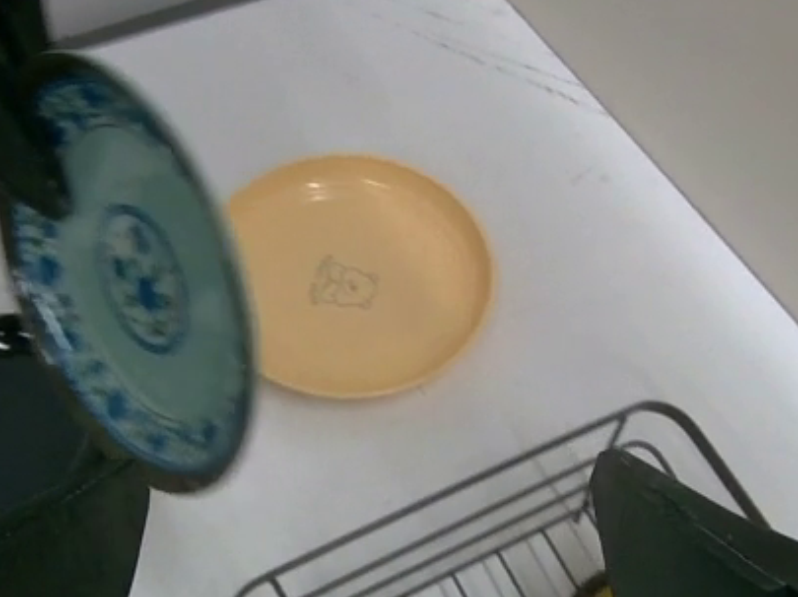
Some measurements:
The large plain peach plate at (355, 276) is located sixteen inches from the end effector's fingertips.
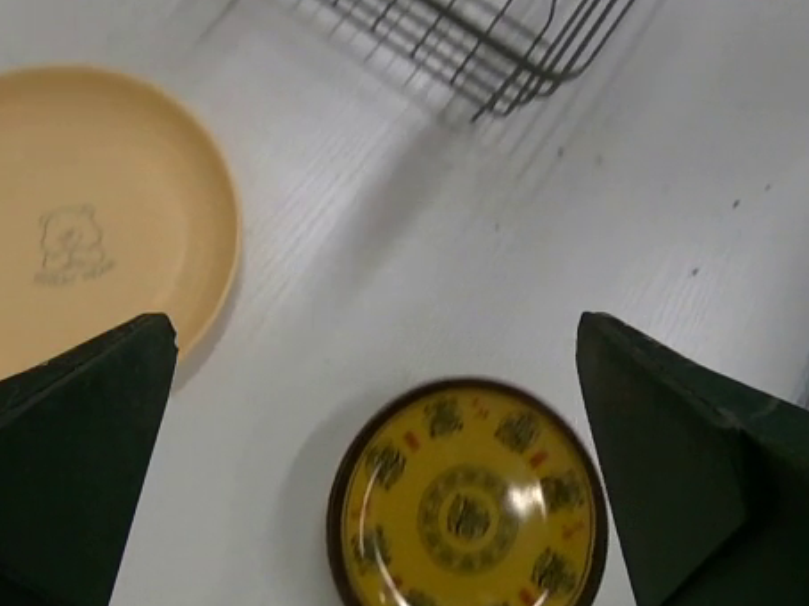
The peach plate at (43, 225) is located twelve inches from the end effector's fingertips.
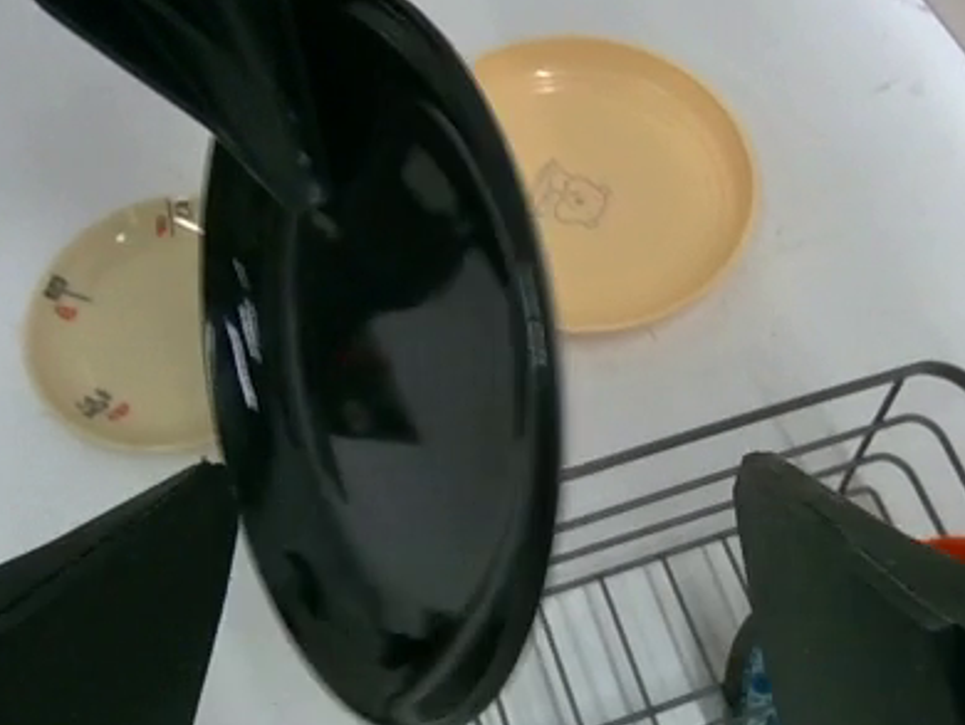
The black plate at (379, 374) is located three inches from the end effector's fingertips.
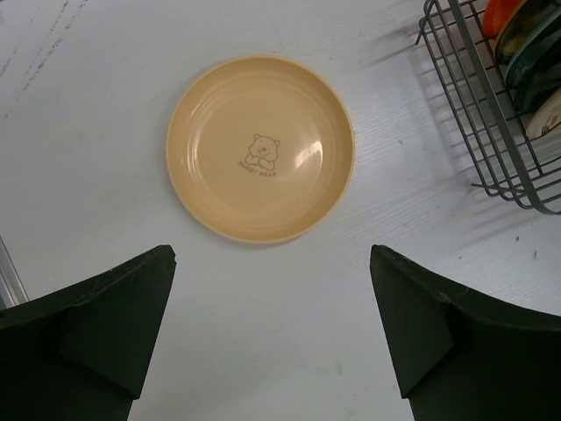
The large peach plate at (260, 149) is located ten inches from the end effector's fingertips.
